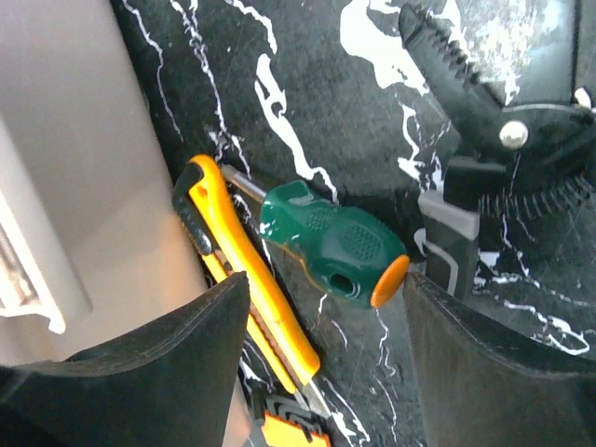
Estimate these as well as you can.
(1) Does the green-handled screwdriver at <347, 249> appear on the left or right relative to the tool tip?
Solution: right
